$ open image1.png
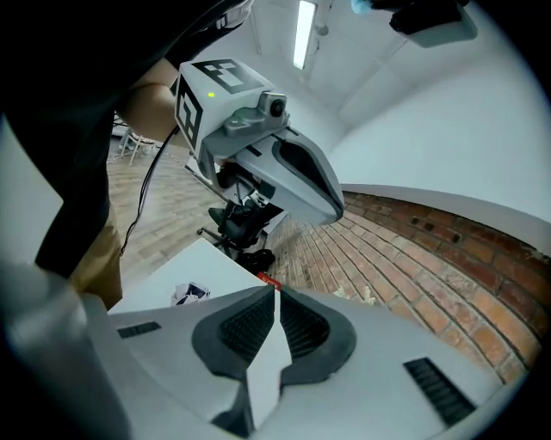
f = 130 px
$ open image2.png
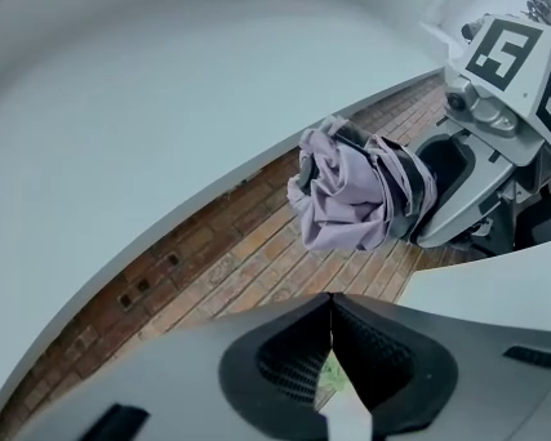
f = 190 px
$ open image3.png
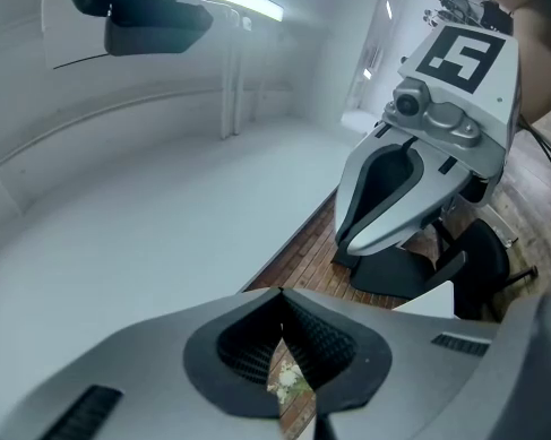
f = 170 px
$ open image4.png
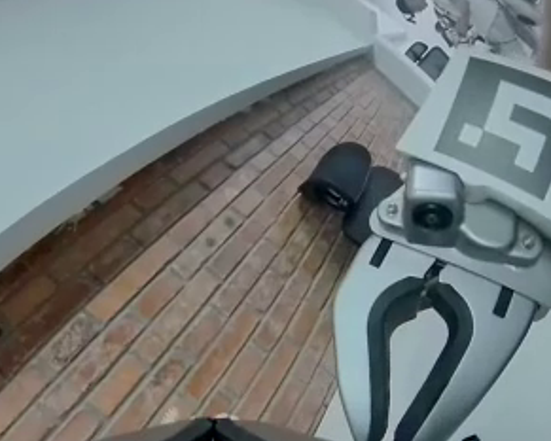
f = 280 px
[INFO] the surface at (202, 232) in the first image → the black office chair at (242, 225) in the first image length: 0.74 m
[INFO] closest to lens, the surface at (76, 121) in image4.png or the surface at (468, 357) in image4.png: the surface at (468, 357) in image4.png
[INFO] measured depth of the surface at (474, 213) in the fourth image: 0.12 m
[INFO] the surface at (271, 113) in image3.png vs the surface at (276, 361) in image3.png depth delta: 1.88 m
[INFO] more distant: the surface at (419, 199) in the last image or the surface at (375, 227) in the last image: the surface at (375, 227) in the last image
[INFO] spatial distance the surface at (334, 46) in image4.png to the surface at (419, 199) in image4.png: 1.95 m
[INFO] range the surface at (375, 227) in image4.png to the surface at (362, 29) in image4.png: 3.49 m
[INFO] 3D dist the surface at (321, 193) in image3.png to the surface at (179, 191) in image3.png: 1.15 m
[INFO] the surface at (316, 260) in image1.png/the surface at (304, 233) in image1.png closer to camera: the surface at (316, 260) in image1.png
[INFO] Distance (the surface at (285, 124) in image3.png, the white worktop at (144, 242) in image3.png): 2.54 m
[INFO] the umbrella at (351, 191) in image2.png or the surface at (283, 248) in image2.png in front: the umbrella at (351, 191) in image2.png
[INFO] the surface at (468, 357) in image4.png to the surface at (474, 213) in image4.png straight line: 0.06 m
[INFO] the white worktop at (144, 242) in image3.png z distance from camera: 0.84 m
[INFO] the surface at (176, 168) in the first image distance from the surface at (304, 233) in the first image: 2.65 m
